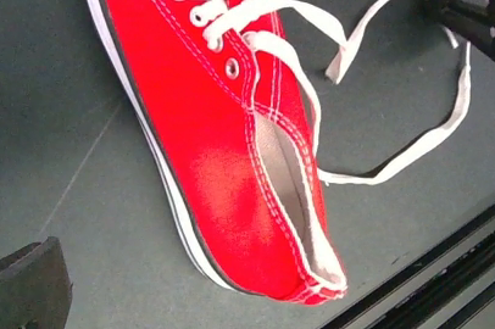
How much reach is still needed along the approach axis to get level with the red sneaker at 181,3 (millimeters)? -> approx. 150 mm
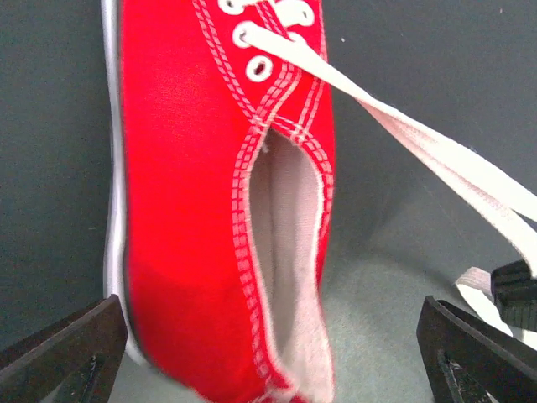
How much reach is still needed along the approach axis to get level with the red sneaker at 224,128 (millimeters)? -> approx. 31 mm
